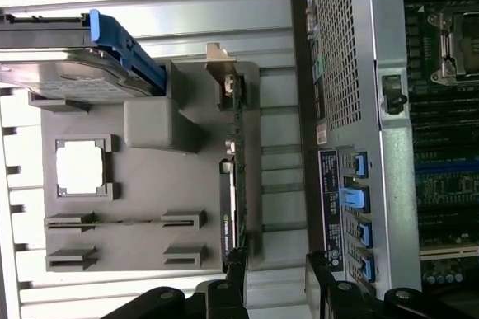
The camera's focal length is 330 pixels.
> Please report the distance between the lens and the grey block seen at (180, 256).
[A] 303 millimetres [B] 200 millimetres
A
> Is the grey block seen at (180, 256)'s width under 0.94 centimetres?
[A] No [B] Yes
A
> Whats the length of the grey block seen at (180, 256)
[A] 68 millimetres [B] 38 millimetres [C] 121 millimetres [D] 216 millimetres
B
